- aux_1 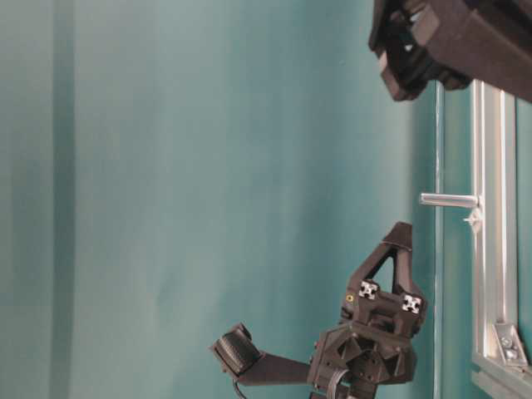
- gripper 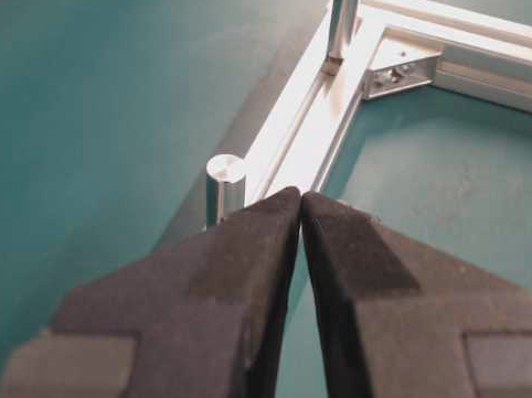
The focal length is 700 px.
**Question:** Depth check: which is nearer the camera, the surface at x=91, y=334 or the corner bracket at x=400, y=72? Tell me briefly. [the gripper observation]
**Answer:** the surface at x=91, y=334

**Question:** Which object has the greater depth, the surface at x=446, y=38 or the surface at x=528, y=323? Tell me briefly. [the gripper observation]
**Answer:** The farther one is the surface at x=446, y=38.

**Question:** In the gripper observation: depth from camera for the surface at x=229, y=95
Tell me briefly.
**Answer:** Its depth is about 36.9 centimeters.

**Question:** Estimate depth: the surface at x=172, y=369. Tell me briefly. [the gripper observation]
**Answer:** 7.1 centimeters or so.

